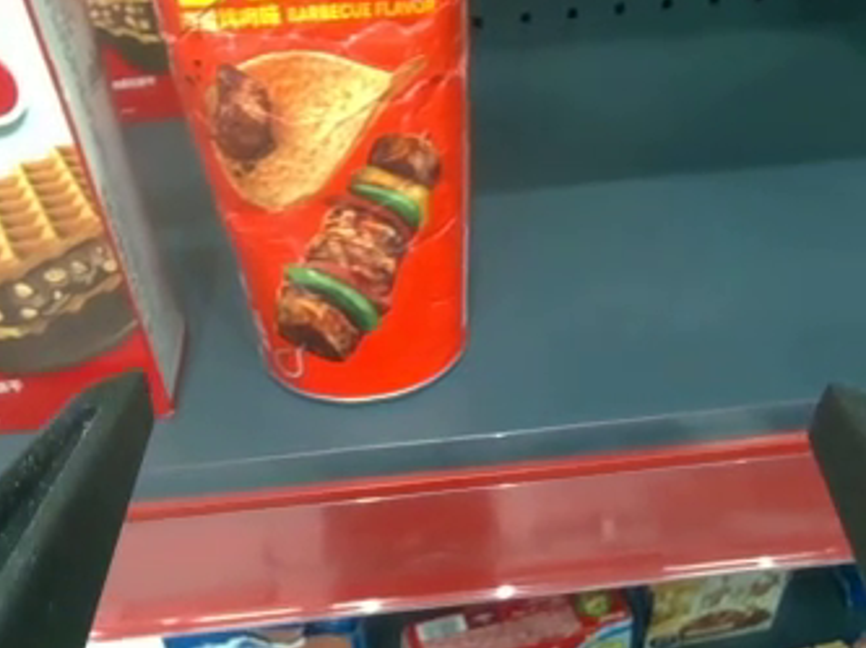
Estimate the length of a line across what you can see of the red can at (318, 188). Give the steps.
Real size ≈ 6.5 cm
Edges: (214, 188), (466, 188)
Size in the image = 466 − 214 = 252 px
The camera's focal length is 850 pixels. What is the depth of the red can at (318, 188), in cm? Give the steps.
Depth = focal length × real size ÷ size in the image = 850 × 6.5 ÷ 252 = 21.9 cm
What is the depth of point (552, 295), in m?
0.278
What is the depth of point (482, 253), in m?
0.296
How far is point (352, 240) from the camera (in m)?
0.219
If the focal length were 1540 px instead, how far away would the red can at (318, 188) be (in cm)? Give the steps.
Depth = focal length × real size ÷ size in the image = 1540 × 6.5 ÷ 252 = 39.7 cm
